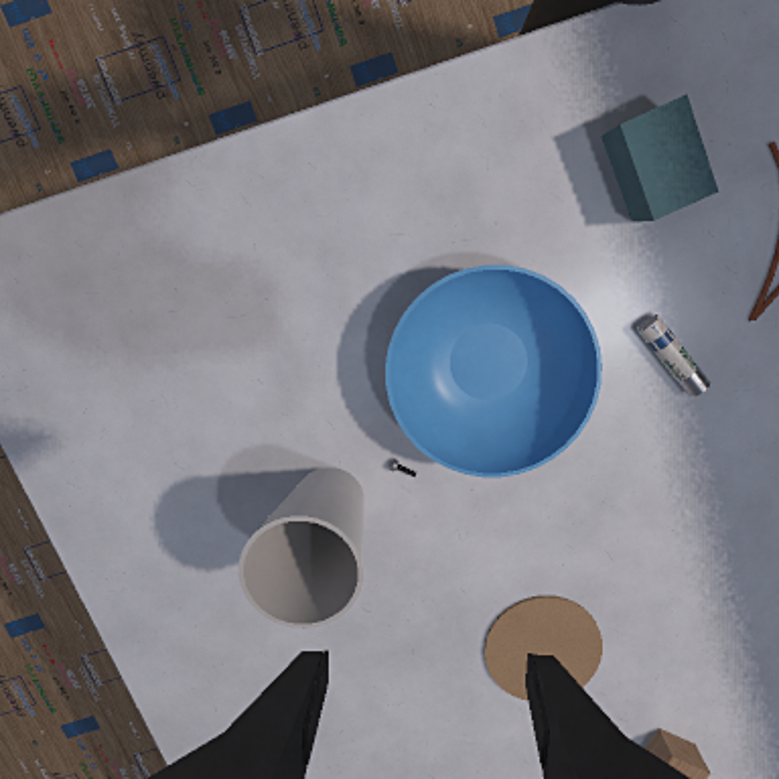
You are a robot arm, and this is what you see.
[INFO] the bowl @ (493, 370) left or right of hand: Right.
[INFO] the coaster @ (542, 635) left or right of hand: Right.
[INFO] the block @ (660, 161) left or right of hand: Right.
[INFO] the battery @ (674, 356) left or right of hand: Right.
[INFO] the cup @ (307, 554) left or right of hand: Left.
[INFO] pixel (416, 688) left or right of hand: Left.
